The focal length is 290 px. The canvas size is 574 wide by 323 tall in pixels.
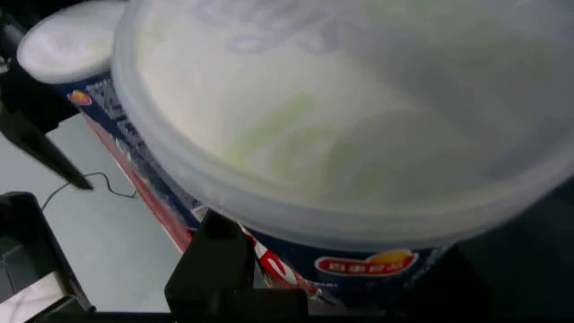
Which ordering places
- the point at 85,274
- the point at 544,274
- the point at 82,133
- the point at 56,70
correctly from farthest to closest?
1. the point at 82,133
2. the point at 85,274
3. the point at 544,274
4. the point at 56,70

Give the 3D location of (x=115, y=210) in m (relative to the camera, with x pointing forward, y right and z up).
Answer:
(1.382, -0.795, -0.226)

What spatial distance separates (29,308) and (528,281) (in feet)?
2.100

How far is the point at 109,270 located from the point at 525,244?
4.667 ft

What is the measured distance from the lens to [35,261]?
49.7 centimetres

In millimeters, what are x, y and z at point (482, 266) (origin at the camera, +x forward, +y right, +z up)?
(267, 180, -95)

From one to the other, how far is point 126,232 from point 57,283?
924 mm

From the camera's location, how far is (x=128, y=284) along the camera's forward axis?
1215 mm

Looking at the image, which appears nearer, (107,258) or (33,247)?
(33,247)

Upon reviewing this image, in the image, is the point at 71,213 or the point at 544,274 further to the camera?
the point at 71,213

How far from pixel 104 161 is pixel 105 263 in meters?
0.534

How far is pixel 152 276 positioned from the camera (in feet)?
4.008

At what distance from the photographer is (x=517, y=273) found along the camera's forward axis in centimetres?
26.2

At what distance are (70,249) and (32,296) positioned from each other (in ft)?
3.342

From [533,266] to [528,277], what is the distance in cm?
1.3

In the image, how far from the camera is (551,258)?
26.5cm

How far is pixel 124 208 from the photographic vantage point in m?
1.386

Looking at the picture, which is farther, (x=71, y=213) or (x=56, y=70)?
(x=71, y=213)

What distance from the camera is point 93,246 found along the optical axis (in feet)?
4.279

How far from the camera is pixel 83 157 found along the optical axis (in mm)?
1534

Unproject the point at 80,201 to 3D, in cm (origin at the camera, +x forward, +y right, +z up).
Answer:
(141.3, -98.0, -18.8)

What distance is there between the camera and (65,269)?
1.631 feet

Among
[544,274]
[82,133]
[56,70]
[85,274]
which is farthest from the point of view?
[82,133]
